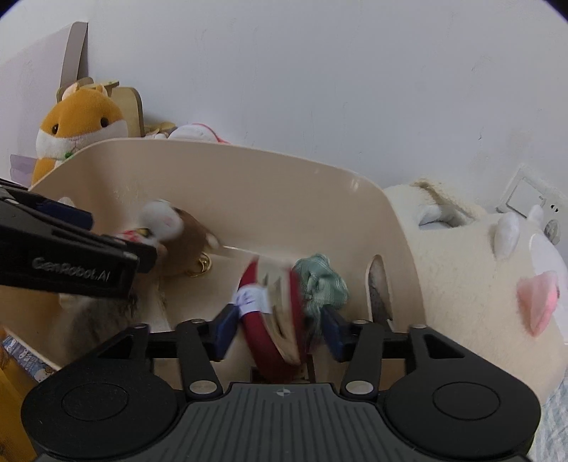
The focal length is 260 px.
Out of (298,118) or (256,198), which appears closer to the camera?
(256,198)

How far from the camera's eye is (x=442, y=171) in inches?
12.73

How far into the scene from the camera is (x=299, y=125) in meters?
0.345

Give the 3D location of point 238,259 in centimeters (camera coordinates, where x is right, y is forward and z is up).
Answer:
(-4.7, 27.9, -1.2)

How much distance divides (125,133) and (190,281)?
0.195 metres

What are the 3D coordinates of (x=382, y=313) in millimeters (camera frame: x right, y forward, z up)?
(70, 174, -46)

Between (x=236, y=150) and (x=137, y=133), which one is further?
(x=137, y=133)

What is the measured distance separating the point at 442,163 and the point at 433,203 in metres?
0.088

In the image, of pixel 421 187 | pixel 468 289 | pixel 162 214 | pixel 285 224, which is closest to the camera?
pixel 468 289

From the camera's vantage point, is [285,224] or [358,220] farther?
[285,224]

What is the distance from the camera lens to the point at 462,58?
0.690 ft

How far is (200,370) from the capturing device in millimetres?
64

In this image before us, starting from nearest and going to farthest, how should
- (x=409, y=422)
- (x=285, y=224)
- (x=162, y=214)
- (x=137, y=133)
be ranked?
(x=409, y=422) < (x=162, y=214) < (x=285, y=224) < (x=137, y=133)

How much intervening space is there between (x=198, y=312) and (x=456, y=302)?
21.3 centimetres

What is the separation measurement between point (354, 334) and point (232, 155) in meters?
0.187

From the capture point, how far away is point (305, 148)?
14.36 inches

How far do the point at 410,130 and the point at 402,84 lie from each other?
66mm

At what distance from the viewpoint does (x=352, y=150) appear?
348 mm

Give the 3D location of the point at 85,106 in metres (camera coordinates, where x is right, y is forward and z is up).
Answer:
(-0.205, 0.190, 0.148)

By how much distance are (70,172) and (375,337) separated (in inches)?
10.91

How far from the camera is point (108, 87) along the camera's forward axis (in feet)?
0.968

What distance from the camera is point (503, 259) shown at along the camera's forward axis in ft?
0.489

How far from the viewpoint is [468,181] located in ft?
1.039
